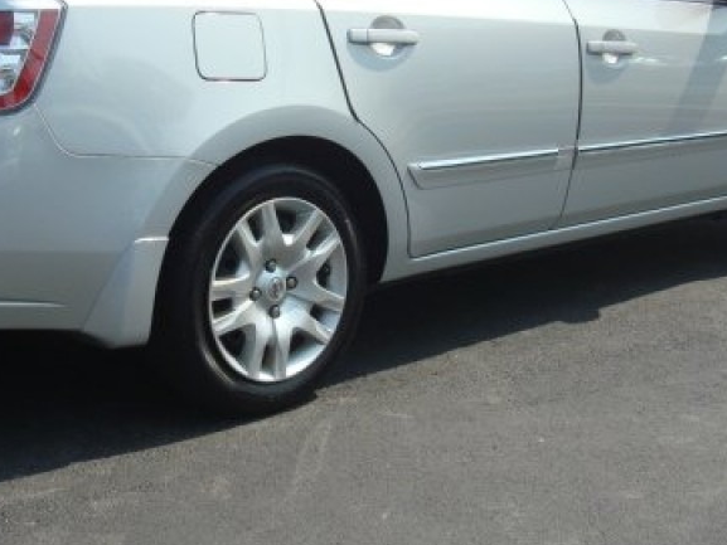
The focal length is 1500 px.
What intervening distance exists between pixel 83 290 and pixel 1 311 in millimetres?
209

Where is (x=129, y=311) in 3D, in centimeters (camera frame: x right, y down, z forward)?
(-60, 10, 384)

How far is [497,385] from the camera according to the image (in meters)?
4.59

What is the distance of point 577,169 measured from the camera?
196 inches

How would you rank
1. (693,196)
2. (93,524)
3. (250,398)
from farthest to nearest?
(693,196), (250,398), (93,524)

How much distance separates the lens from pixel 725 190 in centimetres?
571

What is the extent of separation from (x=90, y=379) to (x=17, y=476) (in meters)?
0.76

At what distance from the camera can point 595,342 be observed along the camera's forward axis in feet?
16.6

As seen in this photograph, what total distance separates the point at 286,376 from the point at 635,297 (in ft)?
6.08

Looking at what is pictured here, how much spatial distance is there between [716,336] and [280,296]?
5.64ft

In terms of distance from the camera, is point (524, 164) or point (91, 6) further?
point (524, 164)

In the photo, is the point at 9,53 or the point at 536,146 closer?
the point at 9,53

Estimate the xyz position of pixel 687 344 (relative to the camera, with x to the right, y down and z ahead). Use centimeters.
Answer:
(107, 24, 506)

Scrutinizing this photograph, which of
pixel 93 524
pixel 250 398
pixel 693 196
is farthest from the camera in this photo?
pixel 693 196

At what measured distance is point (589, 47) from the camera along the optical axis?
16.3 feet

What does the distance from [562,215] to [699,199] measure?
0.83 meters

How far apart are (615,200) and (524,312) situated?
52 cm

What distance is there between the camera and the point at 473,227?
4726mm

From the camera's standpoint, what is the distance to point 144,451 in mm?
4002

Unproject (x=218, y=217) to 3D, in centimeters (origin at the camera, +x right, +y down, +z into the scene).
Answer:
(-38, -15, 397)

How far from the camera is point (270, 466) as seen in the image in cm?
393

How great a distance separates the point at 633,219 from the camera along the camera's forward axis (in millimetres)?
5354

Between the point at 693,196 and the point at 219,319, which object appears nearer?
the point at 219,319
